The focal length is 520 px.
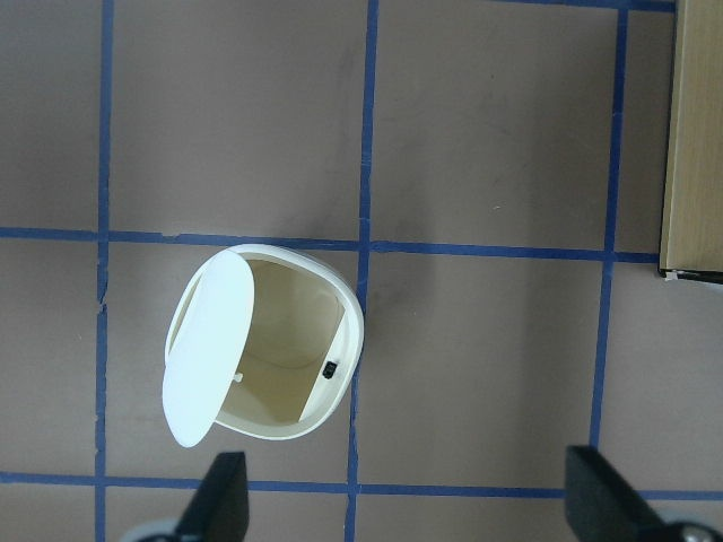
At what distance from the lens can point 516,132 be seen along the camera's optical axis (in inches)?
19.35

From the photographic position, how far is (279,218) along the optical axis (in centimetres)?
49.1

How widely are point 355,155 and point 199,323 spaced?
0.229 m

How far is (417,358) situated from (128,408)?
11.11 inches

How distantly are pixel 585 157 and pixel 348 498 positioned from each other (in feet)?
1.319

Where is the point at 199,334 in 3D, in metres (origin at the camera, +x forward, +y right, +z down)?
(0.330, -0.107, 0.043)

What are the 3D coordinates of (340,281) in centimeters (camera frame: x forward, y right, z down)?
(36.6, -1.9, 1.0)

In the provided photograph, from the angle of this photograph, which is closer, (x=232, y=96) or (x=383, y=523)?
(x=232, y=96)

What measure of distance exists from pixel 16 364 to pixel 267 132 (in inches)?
12.79

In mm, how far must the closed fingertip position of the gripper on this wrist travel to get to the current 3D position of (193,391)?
184

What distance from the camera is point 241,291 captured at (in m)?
0.300

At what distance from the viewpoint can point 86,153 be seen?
47.9 centimetres

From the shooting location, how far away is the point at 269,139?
0.485 metres

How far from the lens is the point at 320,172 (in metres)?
0.488

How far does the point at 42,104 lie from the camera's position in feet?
1.553

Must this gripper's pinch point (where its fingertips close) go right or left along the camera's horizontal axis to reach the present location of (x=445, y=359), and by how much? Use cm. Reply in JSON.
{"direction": "right", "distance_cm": 6.4}

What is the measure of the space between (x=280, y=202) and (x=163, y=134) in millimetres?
124

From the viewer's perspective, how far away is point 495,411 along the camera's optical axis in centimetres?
51.2

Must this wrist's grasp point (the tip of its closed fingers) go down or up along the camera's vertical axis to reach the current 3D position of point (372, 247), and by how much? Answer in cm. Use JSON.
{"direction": "up", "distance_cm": 7.9}

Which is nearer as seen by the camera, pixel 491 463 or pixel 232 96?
pixel 232 96

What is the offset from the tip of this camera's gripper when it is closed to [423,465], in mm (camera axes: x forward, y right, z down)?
(354, 43, 135)

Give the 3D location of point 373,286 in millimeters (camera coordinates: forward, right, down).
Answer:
(498, 5, 18)

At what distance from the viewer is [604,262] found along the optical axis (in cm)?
50.3

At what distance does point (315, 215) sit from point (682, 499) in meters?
0.466
